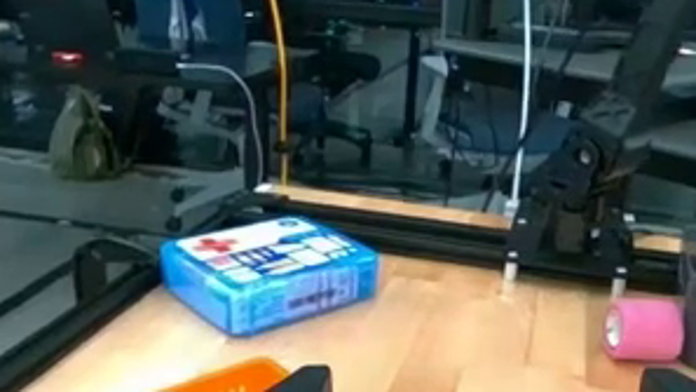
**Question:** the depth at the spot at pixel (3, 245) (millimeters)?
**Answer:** 2999

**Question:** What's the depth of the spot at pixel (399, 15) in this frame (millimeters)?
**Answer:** 3479

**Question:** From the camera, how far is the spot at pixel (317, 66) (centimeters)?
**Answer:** 354.2

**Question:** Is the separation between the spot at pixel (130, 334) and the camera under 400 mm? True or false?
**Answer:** False

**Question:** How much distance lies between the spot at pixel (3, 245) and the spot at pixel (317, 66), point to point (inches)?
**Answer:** 59.5

